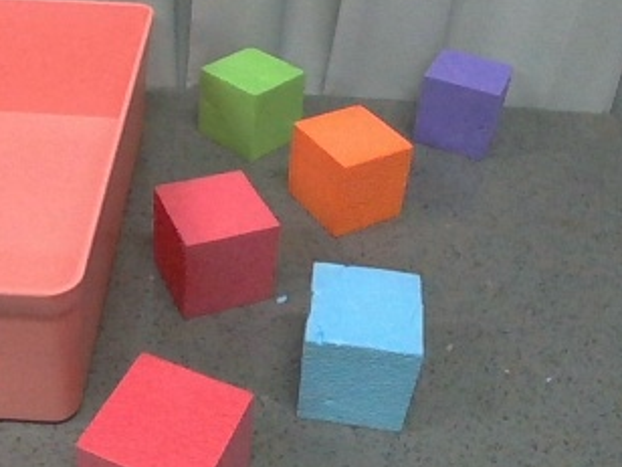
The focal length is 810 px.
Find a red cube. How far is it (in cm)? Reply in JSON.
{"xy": [213, 223], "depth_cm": 47.5}
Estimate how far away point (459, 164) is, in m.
0.66
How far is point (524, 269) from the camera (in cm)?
55.3
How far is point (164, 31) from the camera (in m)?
0.74
